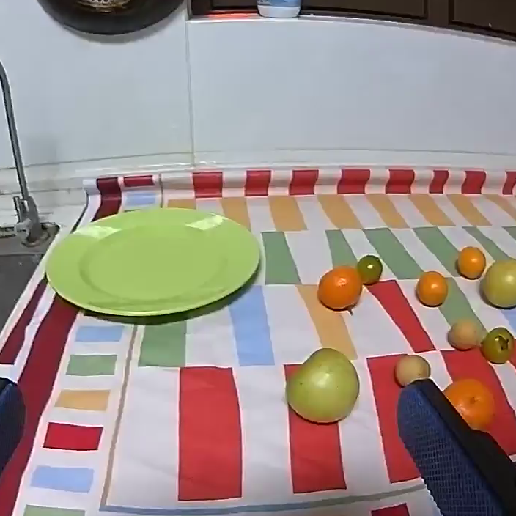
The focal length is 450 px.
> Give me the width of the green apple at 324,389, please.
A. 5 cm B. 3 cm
A. 5 cm
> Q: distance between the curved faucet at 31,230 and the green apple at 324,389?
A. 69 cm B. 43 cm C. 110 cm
B. 43 cm
